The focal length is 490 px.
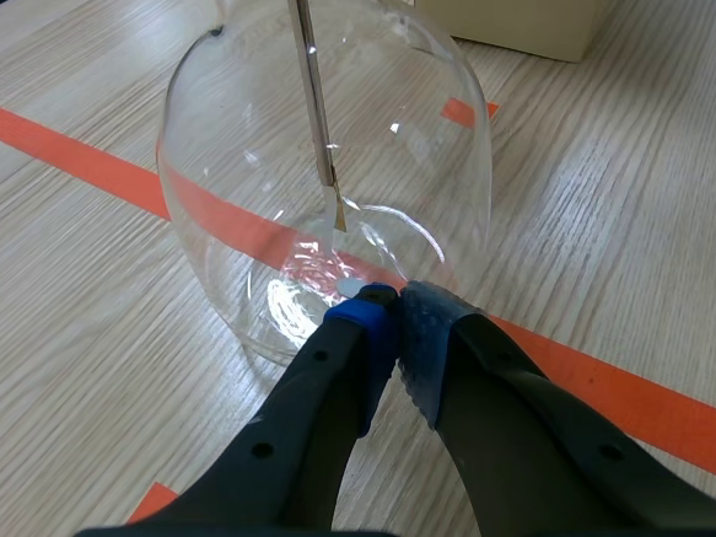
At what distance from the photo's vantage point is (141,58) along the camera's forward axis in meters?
0.303

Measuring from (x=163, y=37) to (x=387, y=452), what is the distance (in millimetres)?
301

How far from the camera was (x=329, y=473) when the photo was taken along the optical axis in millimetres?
82

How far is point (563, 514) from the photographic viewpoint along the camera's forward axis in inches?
2.65

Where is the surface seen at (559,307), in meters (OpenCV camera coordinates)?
(0.070, 0.014, 0.166)

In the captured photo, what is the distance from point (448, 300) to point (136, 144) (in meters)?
0.205

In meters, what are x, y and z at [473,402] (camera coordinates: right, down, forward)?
(0.022, 0.026, 0.093)

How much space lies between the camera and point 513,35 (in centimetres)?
25.7

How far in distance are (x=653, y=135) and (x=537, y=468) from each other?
195 mm

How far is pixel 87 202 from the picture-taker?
22.5cm

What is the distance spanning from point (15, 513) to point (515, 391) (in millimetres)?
154

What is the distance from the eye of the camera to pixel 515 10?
248 mm

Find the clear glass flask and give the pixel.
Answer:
[412, 128]

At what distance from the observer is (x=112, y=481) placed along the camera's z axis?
146 millimetres

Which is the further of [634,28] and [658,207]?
[634,28]

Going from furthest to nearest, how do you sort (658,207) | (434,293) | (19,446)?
(658,207)
(19,446)
(434,293)

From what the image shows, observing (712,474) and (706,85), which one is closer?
(712,474)

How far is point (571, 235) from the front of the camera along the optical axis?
18.4 centimetres
